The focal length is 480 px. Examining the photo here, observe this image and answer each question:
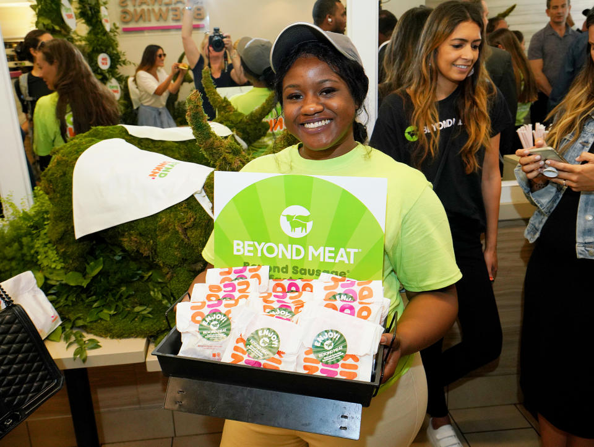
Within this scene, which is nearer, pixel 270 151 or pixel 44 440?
pixel 270 151

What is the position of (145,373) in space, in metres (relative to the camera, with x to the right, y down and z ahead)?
(-0.72, 0.71, 2.28)

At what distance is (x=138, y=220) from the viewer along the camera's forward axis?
5.72ft

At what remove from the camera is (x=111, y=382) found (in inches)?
90.5

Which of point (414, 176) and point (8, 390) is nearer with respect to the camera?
point (414, 176)

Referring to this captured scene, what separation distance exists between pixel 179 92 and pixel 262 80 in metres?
0.45

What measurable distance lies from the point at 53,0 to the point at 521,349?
104 inches

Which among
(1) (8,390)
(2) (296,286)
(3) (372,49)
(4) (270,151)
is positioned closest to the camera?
(2) (296,286)

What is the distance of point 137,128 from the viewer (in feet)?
6.70

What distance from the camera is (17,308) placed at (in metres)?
1.31

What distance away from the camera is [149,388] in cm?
231

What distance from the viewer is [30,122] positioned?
2.36 metres

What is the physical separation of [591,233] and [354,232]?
3.38 feet

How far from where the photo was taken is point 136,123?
250 centimetres

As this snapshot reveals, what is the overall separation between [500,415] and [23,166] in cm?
270

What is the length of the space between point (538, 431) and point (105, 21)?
2.91 m

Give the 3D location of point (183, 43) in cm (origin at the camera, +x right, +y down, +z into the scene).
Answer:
(-56, -88, 237)

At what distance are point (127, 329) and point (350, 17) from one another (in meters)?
1.62

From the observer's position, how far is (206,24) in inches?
91.7

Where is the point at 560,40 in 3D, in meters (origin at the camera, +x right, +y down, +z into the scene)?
(1.35, -0.94, 2.47)

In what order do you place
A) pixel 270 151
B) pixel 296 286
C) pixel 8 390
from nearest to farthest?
pixel 296 286 → pixel 8 390 → pixel 270 151

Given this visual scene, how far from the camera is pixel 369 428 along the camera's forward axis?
105 cm

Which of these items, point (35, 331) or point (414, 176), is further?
point (35, 331)
